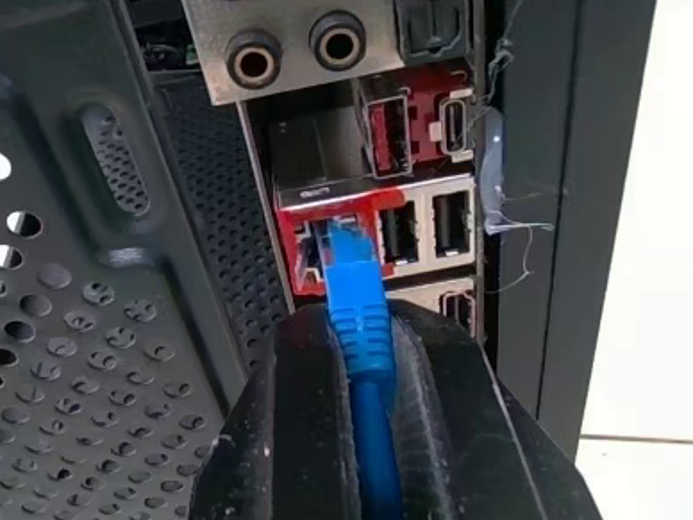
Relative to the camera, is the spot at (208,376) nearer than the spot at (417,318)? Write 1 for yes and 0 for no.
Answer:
0
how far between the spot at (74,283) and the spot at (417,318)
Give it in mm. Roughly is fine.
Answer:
57
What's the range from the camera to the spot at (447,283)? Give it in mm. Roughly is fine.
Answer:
127
